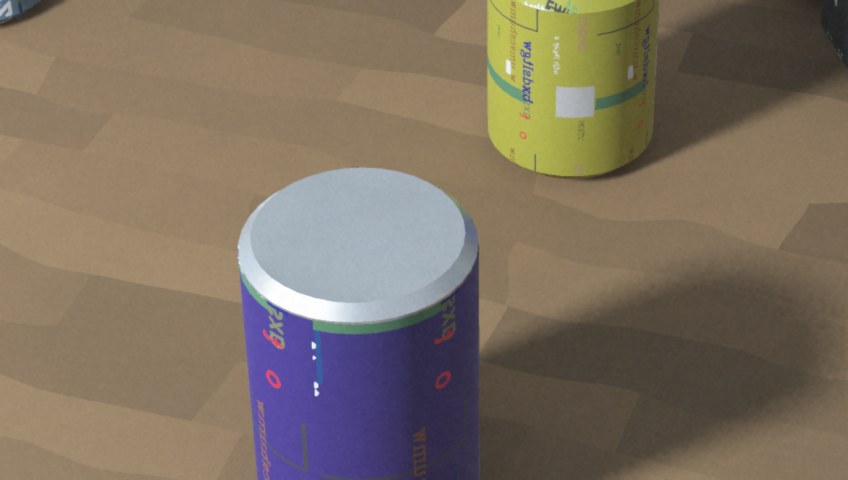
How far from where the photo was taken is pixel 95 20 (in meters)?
1.02

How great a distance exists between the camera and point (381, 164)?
0.94 meters

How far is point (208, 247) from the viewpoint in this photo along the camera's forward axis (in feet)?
2.96

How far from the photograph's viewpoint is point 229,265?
89.4cm

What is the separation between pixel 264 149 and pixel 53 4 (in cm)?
14.4

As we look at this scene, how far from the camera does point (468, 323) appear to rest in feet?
2.41

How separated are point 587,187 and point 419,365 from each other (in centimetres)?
22.1

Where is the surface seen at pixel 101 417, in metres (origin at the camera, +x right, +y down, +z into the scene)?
(-0.112, 0.062, 0.831)

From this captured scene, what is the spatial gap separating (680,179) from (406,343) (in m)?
0.24

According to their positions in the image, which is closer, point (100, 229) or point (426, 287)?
point (426, 287)

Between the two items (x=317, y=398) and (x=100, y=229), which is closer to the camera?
(x=317, y=398)

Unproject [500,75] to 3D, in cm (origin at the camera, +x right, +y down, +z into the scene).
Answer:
(2.9, -6.3, 91.3)

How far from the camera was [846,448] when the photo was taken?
813 mm

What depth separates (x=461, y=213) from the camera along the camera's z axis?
0.74 metres

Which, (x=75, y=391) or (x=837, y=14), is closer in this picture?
(x=75, y=391)

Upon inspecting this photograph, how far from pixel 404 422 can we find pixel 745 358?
0.17 m

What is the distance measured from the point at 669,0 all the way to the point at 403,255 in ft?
1.12

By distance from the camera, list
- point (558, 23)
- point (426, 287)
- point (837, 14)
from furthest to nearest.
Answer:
point (837, 14), point (558, 23), point (426, 287)

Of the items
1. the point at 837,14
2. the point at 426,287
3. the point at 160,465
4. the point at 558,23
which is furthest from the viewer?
the point at 837,14

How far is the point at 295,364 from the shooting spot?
2.377 ft

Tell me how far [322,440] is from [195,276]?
16.6 centimetres

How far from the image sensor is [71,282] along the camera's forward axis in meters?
0.89

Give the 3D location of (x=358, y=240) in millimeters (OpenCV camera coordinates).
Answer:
(-20, 0, 730)
